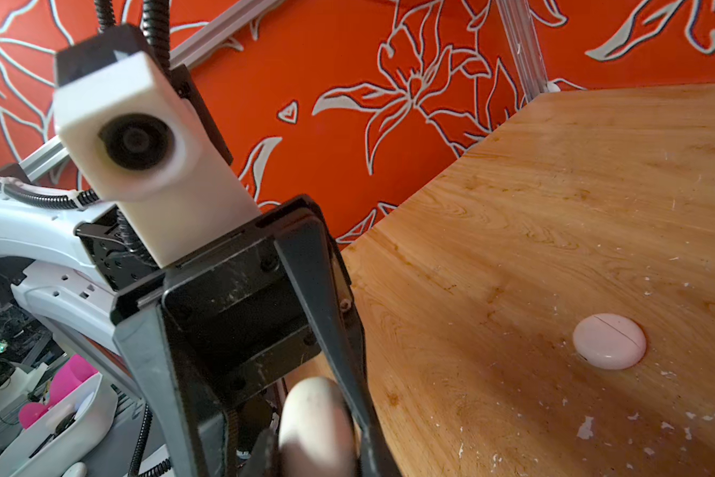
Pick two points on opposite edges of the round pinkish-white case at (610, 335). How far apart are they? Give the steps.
Real size ≈ 4.8 cm
Edges: (602, 368), (617, 314)
Size in pixels = √((617 - 602)² + (368 - 314)²) = 56 px
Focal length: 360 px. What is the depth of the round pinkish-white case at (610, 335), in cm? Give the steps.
Depth = focal length · real size / size in pixels = 360 · 4.8 / 56 = 30.9 cm
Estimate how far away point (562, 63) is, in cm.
72.0
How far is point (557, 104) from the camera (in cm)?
69.3
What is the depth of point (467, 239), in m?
0.544
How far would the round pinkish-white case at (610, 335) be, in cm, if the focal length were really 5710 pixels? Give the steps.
Depth = focal length · real size / size in pixels = 5710 · 4.8 / 56 = 489.4 cm
